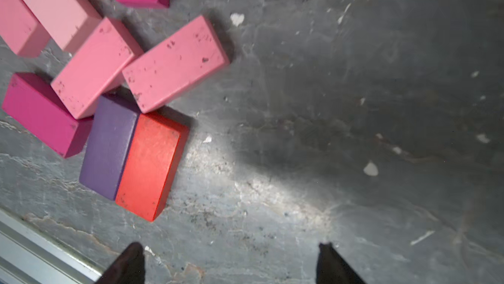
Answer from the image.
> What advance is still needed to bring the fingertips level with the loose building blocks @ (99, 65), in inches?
3.5 in
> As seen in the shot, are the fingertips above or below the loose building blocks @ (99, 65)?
below
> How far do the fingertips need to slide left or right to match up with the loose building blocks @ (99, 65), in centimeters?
8.5 cm to the left
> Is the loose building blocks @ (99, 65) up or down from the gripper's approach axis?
up
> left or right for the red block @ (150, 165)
left
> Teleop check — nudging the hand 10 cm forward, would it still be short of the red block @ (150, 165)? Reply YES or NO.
NO
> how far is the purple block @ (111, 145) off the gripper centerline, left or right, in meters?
0.079 m to the left
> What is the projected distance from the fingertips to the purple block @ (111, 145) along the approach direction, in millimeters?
72 mm
